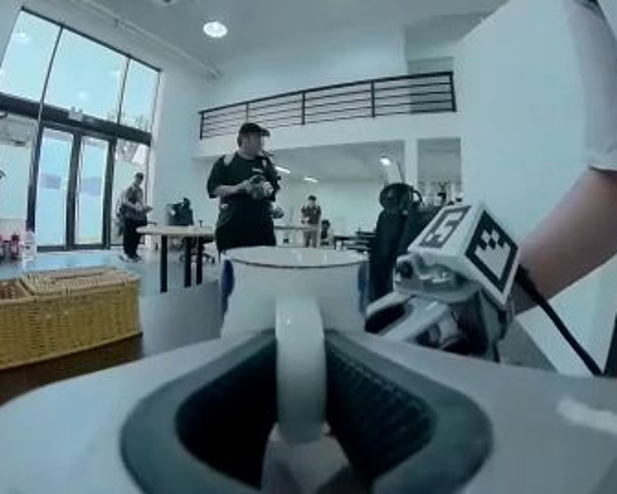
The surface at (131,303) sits 41.8cm from the camera.
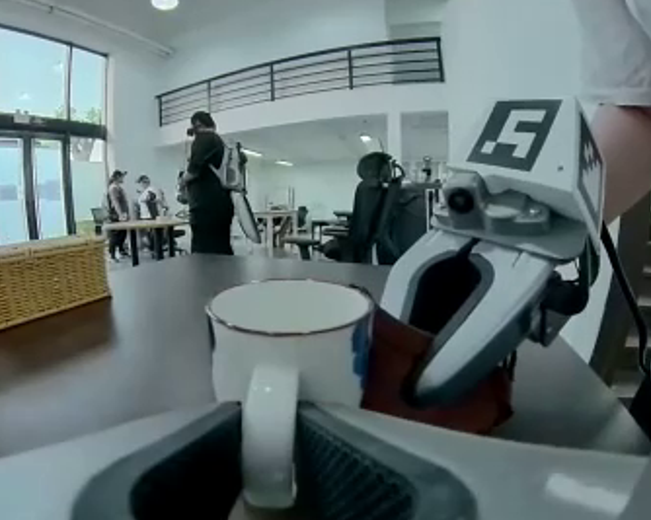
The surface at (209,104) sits 496.4cm from the camera.
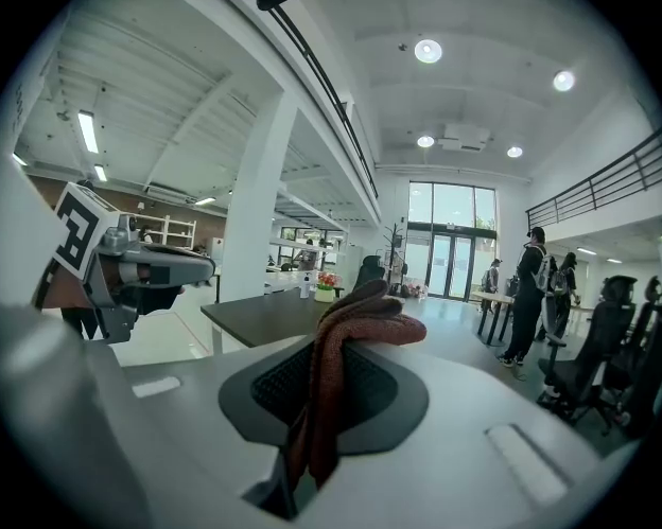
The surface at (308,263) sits 321.4cm from the camera.
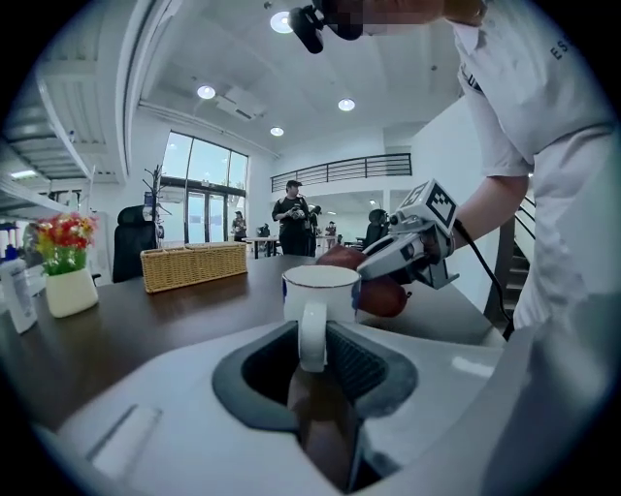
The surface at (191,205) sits 402.9cm from the camera.
